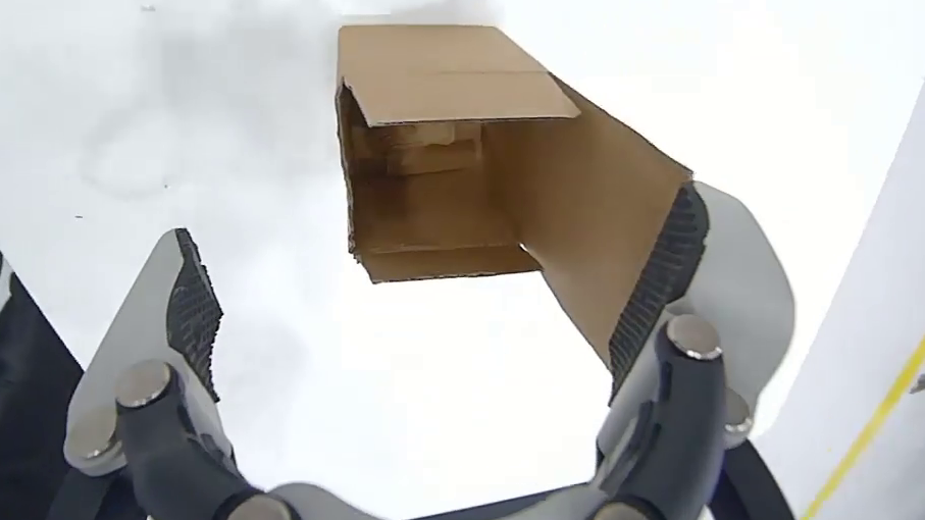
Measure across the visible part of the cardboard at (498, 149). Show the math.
Real span ≈ 9.5 cm
Opposite edges: (452, 276), (532, 57)
Span in pixels = √((532 - 452)² + (276 - 57)²) = 233 px
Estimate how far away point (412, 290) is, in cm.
34.1
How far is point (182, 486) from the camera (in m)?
0.066
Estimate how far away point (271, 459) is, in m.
0.411
